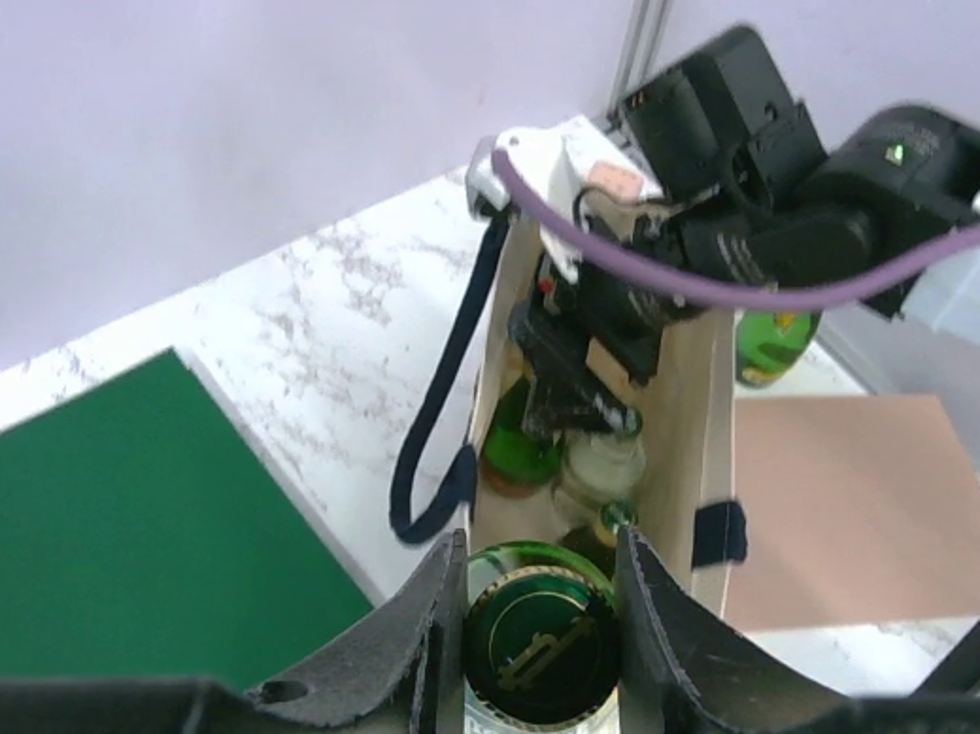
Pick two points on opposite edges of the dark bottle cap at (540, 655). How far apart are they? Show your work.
Physical span: about 2.5 cm
Edges: (540, 567), (540, 727)
Span in pixels = 727 - 567 = 160 px
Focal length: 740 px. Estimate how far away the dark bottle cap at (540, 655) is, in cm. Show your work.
Depth = focal length * physical span / span in pixels = 740 * 2.5 / 160 = 11.6 cm
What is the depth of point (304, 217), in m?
0.74
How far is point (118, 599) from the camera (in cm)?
51.8
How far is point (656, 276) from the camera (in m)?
0.35
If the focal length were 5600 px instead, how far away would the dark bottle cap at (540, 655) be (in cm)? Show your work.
Depth = focal length * physical span / span in pixels = 5600 * 2.5 / 160 = 87.5 cm
